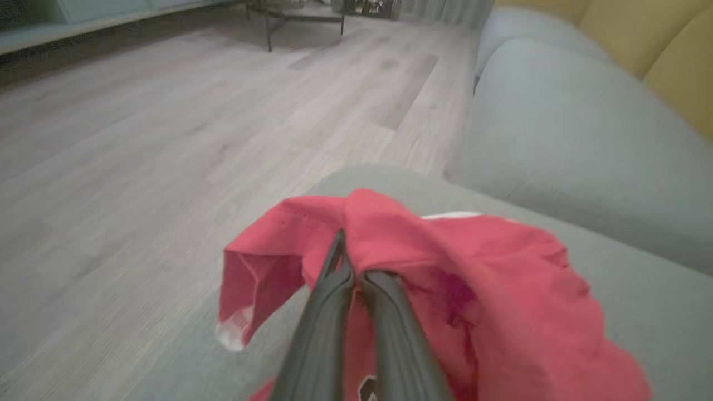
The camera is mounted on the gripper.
Pixel [475, 36] — depth? (Unit: meters)
Answer: 2.59
Which of pixel [230, 169] and pixel [93, 72] is the camera farther from?
Answer: pixel [93, 72]
Is pixel [264, 53] further back in the scene than pixel [332, 126]?
Answer: yes
